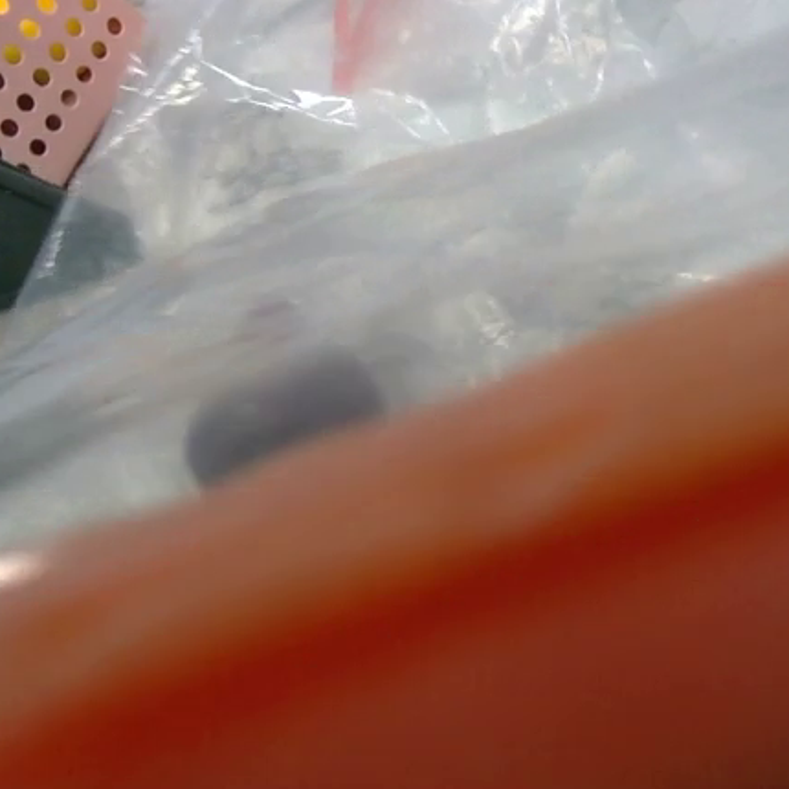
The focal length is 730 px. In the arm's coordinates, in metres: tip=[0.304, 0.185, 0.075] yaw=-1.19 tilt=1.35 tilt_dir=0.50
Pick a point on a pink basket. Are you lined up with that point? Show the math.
Pink basket: at (44, 35)
Spot straight below the gripper: (515, 555)
Error right in the image ≈ -0.202 m
Error up in the image ≈ 0.264 m
Image right, in the arm's axes = (cos(yaw), sin(yaw)) = (cos(-1.19), sin(-1.19)) = (0.372, -0.928)
Image up, in the arm's axes = (-sin(yaw), cos(yaw)) = (0.928, 0.372)
Move = error right * image right + error up * image up = -0.202 * (0.372, -0.928) + 0.264 * (0.928, 0.372) = (0.170, 0.286) m
New position = tip + move = (0.304, 0.185) + (0.170, 0.286) = (0.474, 0.471) m
Length of the move = sqrt(0.170^2 + 0.286^2) = 0.333 m
Lined up (within 0.02 m)? 0.333 >= 0.02, so no
